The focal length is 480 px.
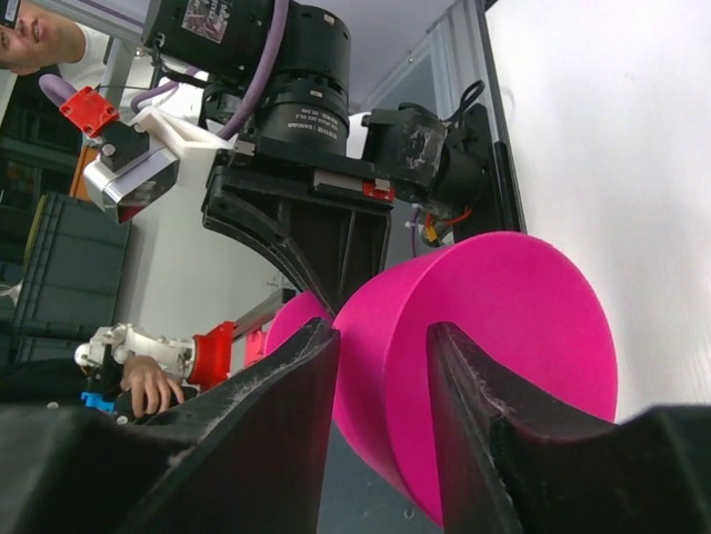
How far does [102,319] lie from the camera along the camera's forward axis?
2.12 metres

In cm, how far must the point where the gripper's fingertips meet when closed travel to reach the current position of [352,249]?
13.9

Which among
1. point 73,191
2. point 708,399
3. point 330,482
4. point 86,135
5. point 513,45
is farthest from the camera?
point 73,191

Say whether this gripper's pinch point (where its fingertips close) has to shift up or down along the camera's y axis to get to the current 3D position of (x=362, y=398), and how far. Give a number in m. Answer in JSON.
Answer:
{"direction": "down", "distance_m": 0.019}

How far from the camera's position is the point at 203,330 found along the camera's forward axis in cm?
235.2

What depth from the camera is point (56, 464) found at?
0.109 feet

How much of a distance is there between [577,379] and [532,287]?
0.03 m

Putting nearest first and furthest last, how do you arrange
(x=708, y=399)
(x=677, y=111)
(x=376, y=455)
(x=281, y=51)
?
(x=376, y=455) → (x=281, y=51) → (x=708, y=399) → (x=677, y=111)

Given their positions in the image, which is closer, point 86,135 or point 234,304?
point 86,135

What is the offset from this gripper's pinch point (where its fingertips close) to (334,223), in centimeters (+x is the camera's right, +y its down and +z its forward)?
(-2.0, -4.3, 13.3)

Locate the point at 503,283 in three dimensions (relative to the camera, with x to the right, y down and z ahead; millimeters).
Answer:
(46, 5, 145)

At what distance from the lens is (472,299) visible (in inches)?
5.53

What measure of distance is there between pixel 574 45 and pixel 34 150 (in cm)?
299.6

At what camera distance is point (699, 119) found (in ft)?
1.15

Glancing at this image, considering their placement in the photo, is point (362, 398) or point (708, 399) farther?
point (708, 399)

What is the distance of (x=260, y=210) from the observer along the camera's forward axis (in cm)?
26.6

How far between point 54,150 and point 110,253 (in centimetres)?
97.8

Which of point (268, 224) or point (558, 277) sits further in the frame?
point (268, 224)

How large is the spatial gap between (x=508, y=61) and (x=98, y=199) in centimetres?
47.3

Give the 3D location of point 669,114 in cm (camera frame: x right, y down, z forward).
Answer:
(25.7, -12.5, 37.1)

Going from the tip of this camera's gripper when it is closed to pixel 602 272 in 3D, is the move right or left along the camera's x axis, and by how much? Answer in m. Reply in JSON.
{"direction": "right", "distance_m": 0.204}

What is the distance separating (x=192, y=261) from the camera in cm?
245.1

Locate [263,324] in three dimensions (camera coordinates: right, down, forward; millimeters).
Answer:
(-185, 117, 999)

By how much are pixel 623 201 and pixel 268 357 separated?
0.39 metres

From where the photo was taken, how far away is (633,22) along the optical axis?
16.33 inches

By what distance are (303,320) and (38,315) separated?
83.59 inches

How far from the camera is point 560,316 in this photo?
151mm
